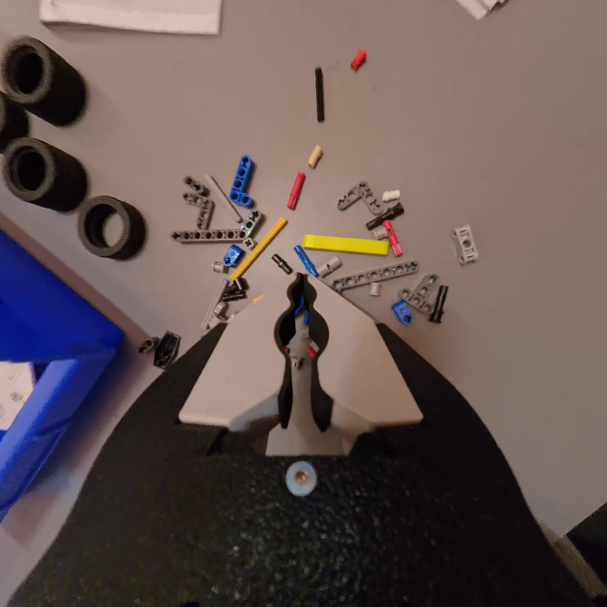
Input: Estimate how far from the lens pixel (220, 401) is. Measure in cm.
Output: 6.9
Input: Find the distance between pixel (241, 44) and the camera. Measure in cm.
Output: 17.1
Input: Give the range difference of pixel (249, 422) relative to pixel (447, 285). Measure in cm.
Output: -9.9
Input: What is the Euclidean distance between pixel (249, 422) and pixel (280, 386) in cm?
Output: 1.3
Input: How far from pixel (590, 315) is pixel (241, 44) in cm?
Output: 28.2
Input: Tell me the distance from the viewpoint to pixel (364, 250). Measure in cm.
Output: 16.2
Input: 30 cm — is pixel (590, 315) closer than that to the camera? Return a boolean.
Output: true
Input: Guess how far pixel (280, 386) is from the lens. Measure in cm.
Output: 7.3
